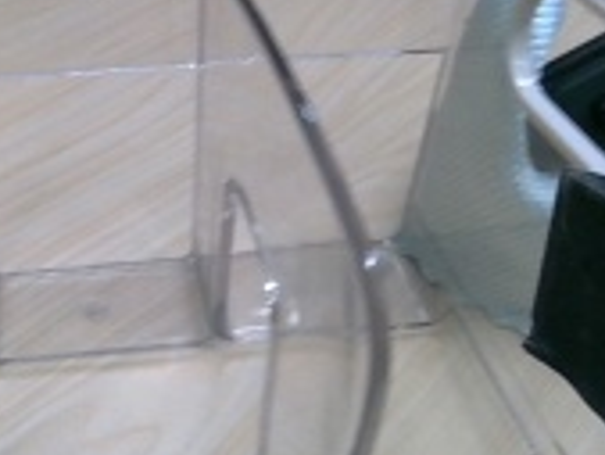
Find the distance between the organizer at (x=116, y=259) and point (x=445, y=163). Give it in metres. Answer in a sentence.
The organizer at (x=116, y=259) and point (x=445, y=163) are 0.123 meters apart.
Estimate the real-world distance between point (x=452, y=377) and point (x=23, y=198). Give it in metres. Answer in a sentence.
Point (x=452, y=377) and point (x=23, y=198) sit about 0.177 meters from each other.
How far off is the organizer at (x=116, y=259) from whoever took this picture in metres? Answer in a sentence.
The camera sees the organizer at (x=116, y=259) at a depth of 0.293 meters.
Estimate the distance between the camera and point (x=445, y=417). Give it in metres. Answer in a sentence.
By my estimate, point (x=445, y=417) is 0.260 meters from the camera.
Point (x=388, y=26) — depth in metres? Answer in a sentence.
Along the camera's viewing axis, point (x=388, y=26) is 0.246 meters out.
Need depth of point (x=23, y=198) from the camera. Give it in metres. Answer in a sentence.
Seen from the camera, point (x=23, y=198) lies at a depth of 0.312 meters.
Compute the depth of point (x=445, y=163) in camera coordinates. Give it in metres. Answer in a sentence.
Point (x=445, y=163) has a depth from the camera of 0.276 meters.
